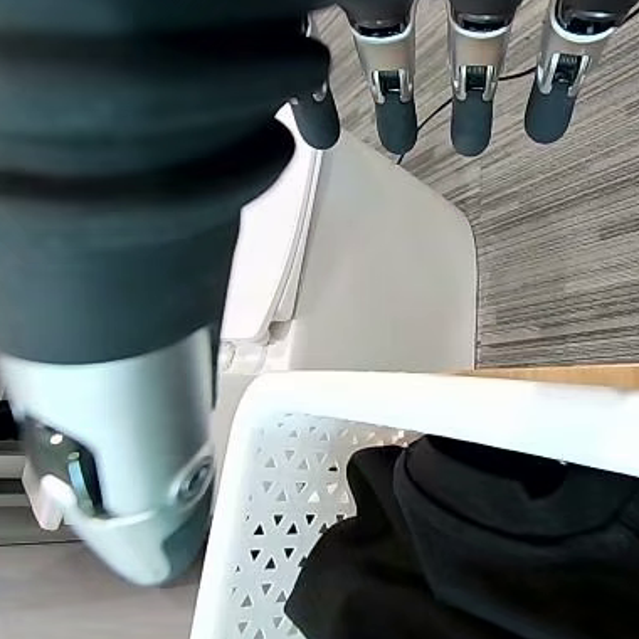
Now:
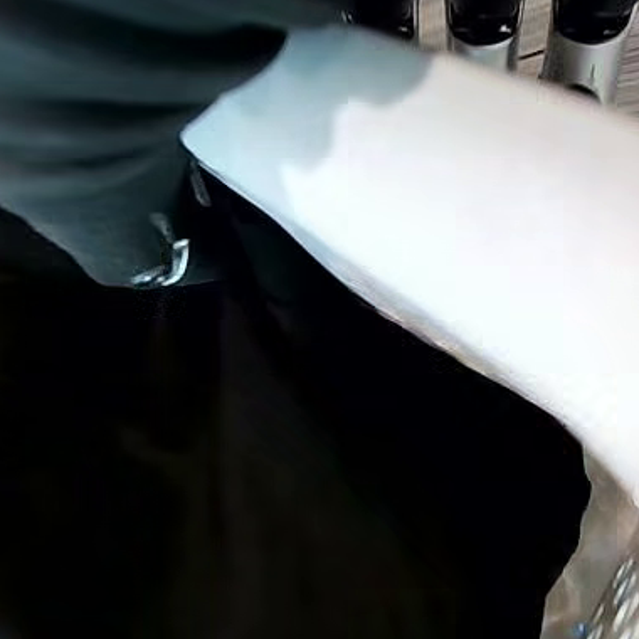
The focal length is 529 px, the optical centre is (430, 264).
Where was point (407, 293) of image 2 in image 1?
moved
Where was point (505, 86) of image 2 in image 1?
moved
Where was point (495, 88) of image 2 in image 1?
moved
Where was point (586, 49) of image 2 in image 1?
on the gripper
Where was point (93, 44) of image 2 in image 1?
on the gripper
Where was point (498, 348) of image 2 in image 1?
moved
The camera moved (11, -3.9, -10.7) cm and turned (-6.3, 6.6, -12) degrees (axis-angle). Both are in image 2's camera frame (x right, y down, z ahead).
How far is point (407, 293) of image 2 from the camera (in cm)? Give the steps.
Match in image 1: it moved, so can't triangulate
Estimated depth ≈ 6.8 cm
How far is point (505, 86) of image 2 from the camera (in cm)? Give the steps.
Match in image 1: it moved, so can't triangulate
Estimated depth ≈ 6.2 cm
